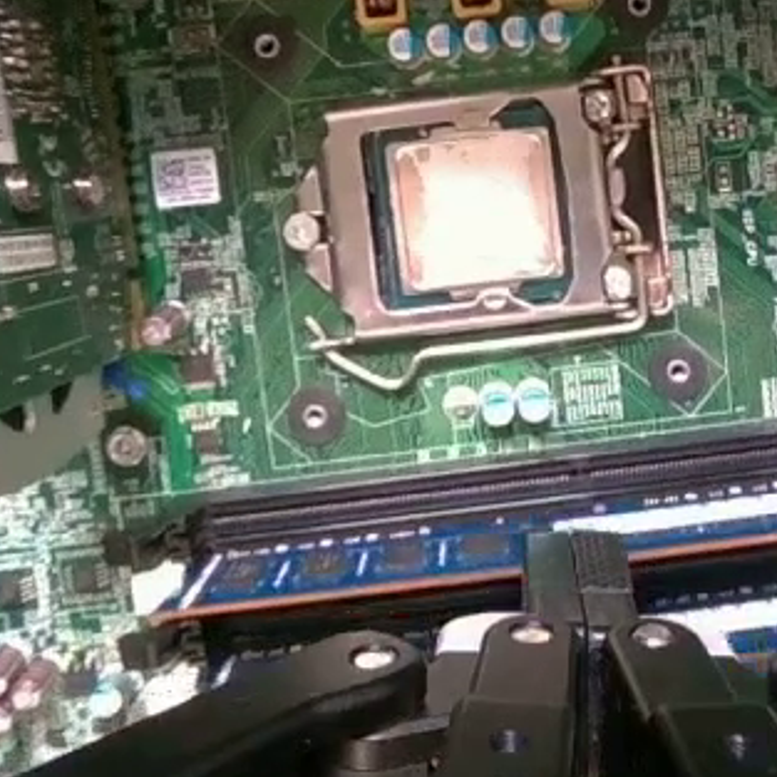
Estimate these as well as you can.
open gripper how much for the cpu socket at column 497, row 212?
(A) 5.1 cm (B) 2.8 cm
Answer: A
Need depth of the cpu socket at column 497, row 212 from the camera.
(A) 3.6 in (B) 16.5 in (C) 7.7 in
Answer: C
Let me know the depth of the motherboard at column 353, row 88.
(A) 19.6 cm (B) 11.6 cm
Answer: A
